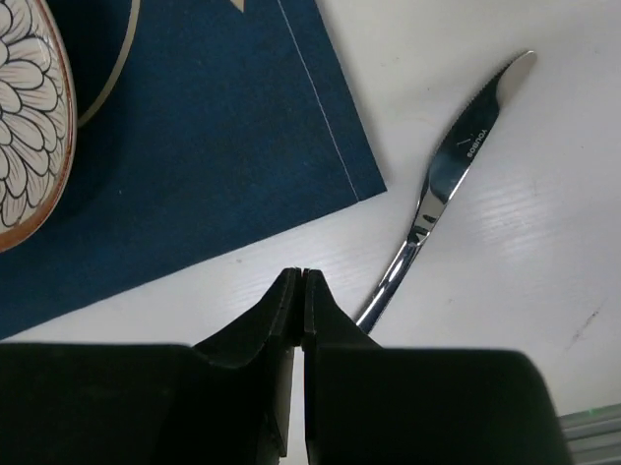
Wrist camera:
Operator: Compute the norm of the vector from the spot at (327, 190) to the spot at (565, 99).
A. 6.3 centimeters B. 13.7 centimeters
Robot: B. 13.7 centimeters
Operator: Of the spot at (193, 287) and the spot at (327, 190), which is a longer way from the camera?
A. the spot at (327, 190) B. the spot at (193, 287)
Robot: B. the spot at (193, 287)
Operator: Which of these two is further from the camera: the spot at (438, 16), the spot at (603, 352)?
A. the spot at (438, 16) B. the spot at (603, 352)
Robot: B. the spot at (603, 352)
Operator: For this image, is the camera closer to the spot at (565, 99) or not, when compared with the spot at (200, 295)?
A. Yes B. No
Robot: A. Yes
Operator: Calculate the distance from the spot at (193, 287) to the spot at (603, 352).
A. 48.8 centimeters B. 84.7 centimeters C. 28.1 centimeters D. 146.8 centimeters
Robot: C. 28.1 centimeters
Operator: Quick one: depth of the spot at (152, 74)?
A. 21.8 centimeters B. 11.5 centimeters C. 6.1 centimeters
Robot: A. 21.8 centimeters
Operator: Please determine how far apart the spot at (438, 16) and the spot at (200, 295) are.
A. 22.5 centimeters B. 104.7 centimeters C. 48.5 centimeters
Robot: A. 22.5 centimeters
